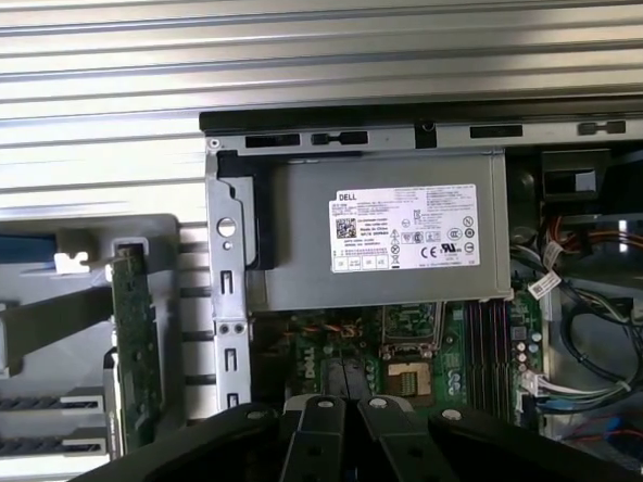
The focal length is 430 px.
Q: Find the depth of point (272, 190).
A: About 217 mm
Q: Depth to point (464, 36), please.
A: About 375 mm
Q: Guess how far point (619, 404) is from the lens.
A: About 376 mm
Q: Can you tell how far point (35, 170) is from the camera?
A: About 370 mm
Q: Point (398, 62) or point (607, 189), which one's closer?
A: Point (607, 189)
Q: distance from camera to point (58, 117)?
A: About 370 mm
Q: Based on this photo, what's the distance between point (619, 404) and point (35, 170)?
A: About 552 mm
